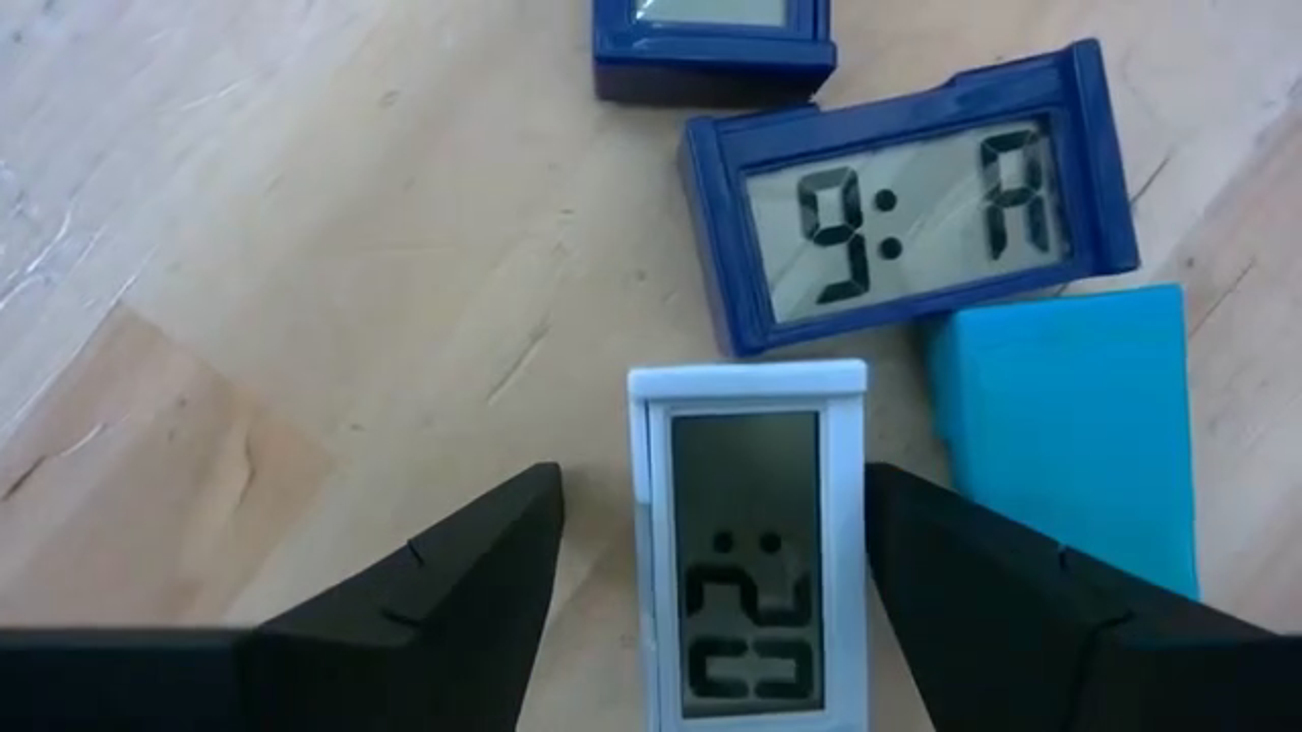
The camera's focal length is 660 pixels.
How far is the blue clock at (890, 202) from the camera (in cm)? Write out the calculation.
Real size ≈ 6.2 cm
Edge pixels: (699, 241), (1119, 157)
Size in pixels = √((1119 − 699)² + (241 − 157)²) = 428 px
Distance = focal length × real size ÷ size in pixels = 660 × 6.2 ÷ 428 = 9.6 cm
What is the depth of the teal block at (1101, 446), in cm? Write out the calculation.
Real size ≈ 3.5 cm
Edge pixels: (953, 455), (1188, 441)
Size in pixels = √((1188 − 953)² + (455 − 441)²) = 235 px
Distance = focal length × real size ÷ size in pixels = 660 × 3.5 ÷ 235 = 9.8 cm
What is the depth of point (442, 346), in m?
0.107
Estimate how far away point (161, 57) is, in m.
0.102
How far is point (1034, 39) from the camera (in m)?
0.108
